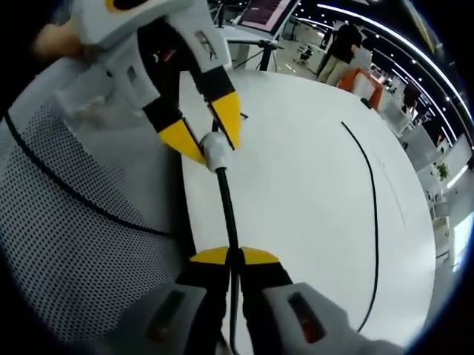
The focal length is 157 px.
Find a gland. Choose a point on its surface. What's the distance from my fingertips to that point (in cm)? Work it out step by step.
Where the fingertips would meet: pixel (241, 250), depth ≈ 12.5 cm
Gland: pixel (216, 152), depth ≈ 10.8 cm
Ahead = object depth − fingertip depth = 10.8 − 12.5 = -1.7 cm
Right of the fingertips ≈ -1.8 cm
Down from the fingertips ≈ -8.1 cm
Total distance = √(ahead² + right² + down²) = √((-1.7)² + (-1.8)² + (-8.1)²) = 8.5 cm
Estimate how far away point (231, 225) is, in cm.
11.2
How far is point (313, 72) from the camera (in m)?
3.15
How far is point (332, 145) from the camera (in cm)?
33.4
